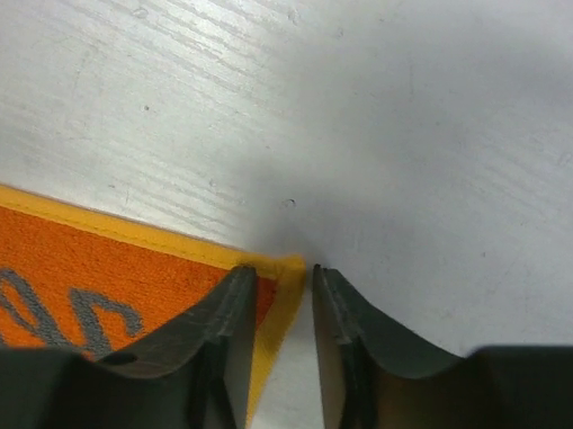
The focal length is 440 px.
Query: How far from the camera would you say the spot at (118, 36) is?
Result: 5.1 inches
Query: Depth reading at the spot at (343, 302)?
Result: 4.1 inches
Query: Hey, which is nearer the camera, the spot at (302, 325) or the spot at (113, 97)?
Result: the spot at (113, 97)
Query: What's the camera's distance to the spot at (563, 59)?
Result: 5.0 inches
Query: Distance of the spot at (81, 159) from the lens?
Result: 5.6 inches
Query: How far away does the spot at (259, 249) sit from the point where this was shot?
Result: 5.9 inches
